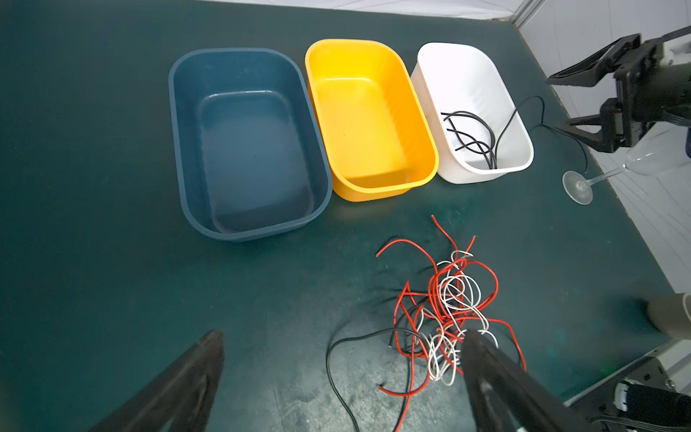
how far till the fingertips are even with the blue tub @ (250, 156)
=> 28.2 cm.
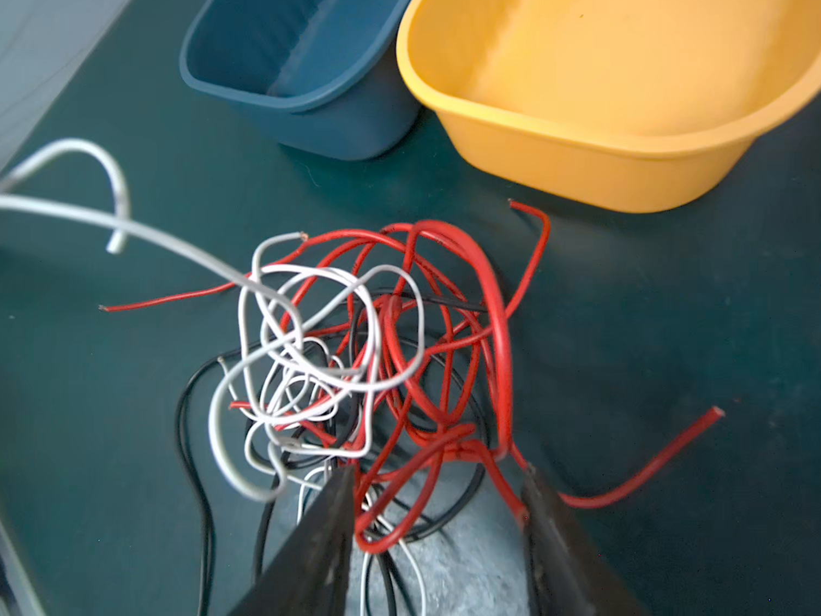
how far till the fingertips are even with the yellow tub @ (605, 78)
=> 16.9 cm.
